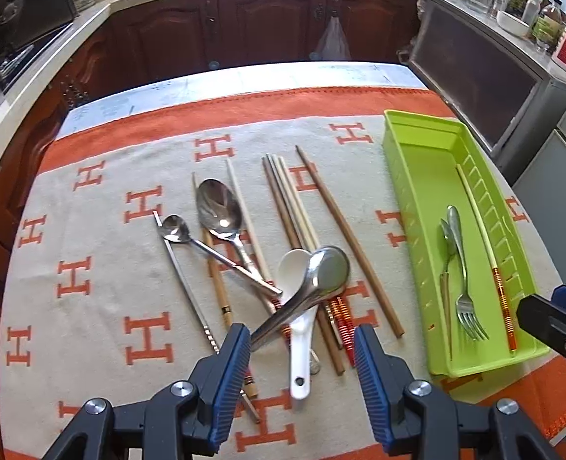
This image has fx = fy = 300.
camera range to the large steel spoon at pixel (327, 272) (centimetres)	24.3
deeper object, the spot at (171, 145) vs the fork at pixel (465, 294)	spot at (171, 145)
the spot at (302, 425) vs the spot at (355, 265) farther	spot at (355, 265)
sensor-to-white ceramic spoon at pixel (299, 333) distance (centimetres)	22.3
